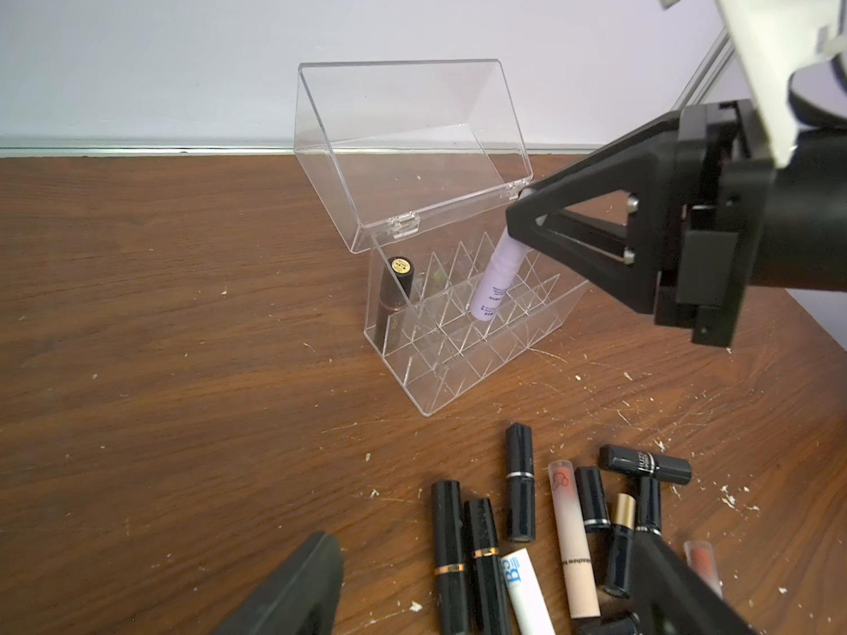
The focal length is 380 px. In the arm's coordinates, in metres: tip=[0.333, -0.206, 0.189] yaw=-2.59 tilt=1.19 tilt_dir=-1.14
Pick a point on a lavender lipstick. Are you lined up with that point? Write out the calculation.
Lavender lipstick: at (497, 283)
Where the gripper would land if lowered straight down: (394, 617)
Gap right in the image: about 0.024 m
Gap up in the image: about 0.140 m
Image right, in the arm's axes = (cos(yaw), sin(yaw)) = (cos(-2.59), sin(-2.59)) = (-0.852, -0.524)
Image up, in the arm's axes = (-sin(yaw), cos(yaw)) = (0.524, -0.852)
Move = gap right * image right + gap up * image up = 0.024 * (-0.852, -0.524) + 0.140 * (0.524, -0.852) = (0.053, -0.132) m
New position = tip + move = (0.333, -0.206) + (0.053, -0.132) = (0.386, -0.338) m
Distance to move = sqrt(0.053^2 + (-0.132)^2) = 0.142 m
Lined up (within 0.02 m)? 0.142 >= 0.02, so no
